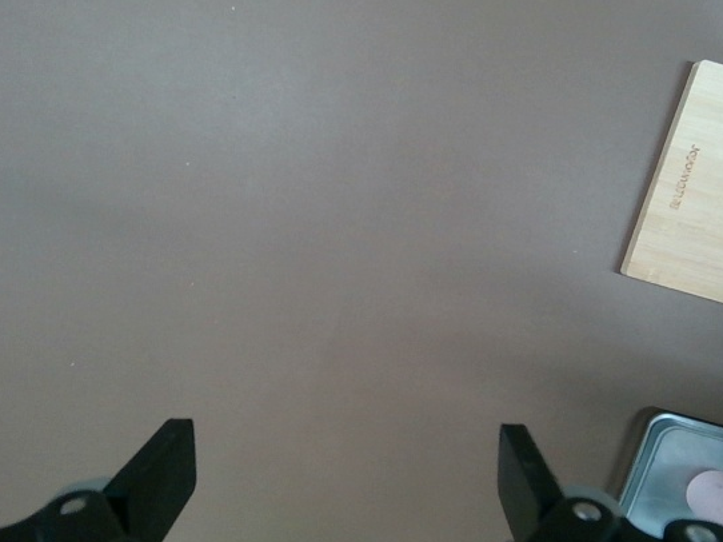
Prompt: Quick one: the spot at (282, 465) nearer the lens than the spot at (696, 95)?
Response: No

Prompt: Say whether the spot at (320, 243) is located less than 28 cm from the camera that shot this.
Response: No

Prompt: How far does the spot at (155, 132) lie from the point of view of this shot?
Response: Approximately 58.6 cm.

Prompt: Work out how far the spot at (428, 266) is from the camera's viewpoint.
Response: 59.3 cm from the camera.

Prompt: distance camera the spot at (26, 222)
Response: The camera is 61.4 cm from the spot at (26, 222).

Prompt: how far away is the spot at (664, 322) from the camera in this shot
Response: 58.6 cm, roughly.

